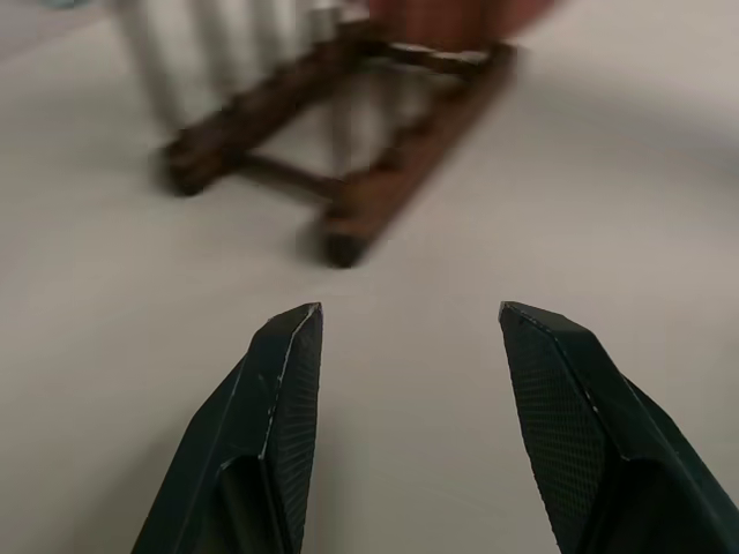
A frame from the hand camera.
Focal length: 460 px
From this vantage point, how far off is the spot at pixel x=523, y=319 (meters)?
0.09 meters.

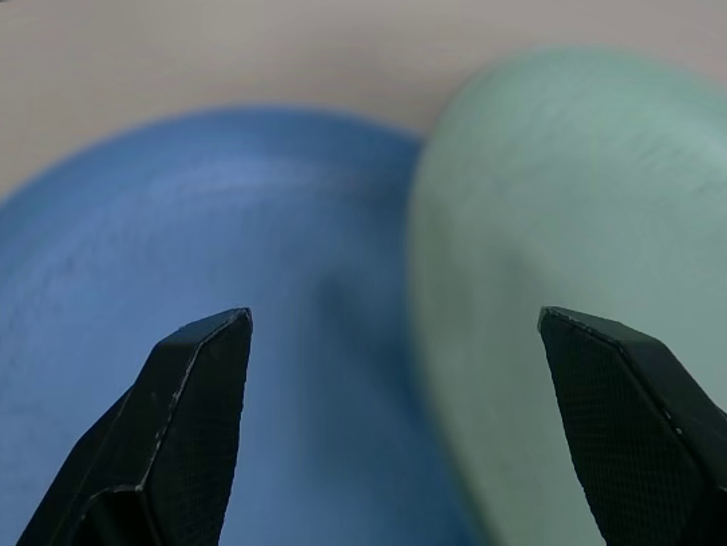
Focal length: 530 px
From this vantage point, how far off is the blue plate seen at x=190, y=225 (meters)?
0.16 meters.

